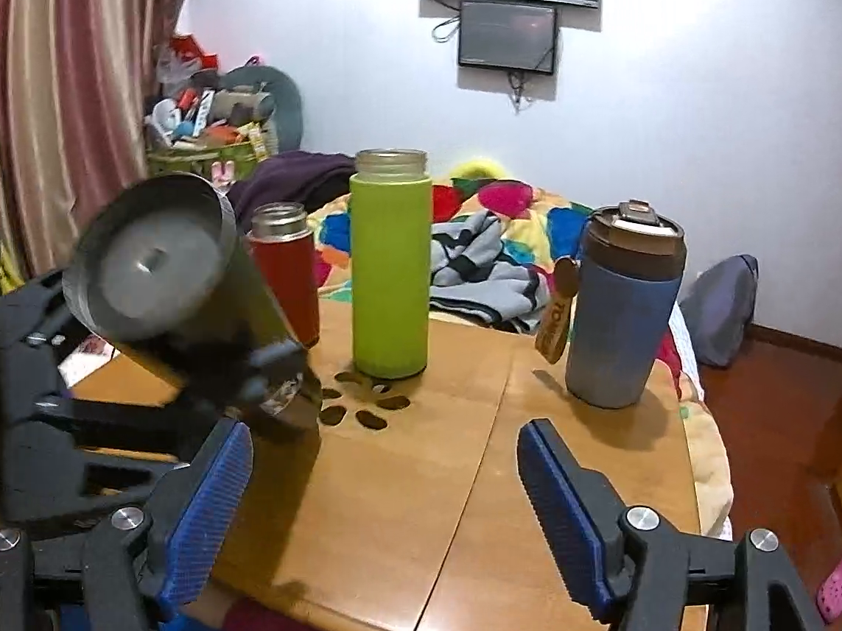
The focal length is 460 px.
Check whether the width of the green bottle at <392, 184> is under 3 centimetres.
no
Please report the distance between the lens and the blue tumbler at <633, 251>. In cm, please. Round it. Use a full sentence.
Looking through the camera, the blue tumbler at <633, 251> is about 27 centimetres away.
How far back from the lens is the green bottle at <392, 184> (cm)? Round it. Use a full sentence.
The estimated depth of the green bottle at <392, 184> from the camera is 31 centimetres.
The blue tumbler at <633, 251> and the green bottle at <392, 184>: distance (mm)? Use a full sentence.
Between the blue tumbler at <633, 251> and the green bottle at <392, 184>, the distance is 173 millimetres.
